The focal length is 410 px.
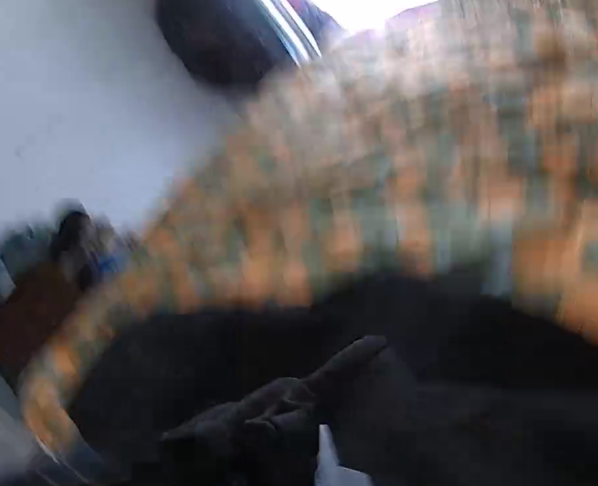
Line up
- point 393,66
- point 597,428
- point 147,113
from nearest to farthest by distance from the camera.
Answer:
point 597,428 < point 393,66 < point 147,113

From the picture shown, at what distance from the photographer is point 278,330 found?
10.32 inches

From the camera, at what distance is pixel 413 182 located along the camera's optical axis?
0.398m

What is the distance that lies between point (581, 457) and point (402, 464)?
0.080 m

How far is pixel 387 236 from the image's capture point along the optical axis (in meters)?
0.352

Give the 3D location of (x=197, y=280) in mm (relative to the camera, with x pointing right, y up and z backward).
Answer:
(-126, -45, -495)

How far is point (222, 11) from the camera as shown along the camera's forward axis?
218.7cm

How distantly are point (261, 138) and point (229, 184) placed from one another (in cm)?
17.5

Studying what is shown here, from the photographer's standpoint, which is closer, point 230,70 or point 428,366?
point 428,366

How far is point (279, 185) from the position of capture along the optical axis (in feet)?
1.902

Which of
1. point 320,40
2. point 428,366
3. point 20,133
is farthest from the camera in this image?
point 320,40

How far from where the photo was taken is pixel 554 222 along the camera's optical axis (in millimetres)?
264

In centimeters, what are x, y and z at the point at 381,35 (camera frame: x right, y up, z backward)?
(26.1, 66.0, -114.1)

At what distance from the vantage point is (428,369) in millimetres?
190

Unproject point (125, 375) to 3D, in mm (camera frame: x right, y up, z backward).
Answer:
(-146, -107, -308)

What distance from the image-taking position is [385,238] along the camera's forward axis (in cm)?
35.2

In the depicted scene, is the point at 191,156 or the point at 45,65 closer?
the point at 45,65

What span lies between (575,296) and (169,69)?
8.610 ft

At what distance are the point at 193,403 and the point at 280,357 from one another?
7.0cm

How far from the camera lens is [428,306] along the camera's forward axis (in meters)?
0.218

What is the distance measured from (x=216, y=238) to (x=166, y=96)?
2110mm

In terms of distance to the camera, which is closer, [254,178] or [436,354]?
[436,354]

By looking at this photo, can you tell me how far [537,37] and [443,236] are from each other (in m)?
0.561
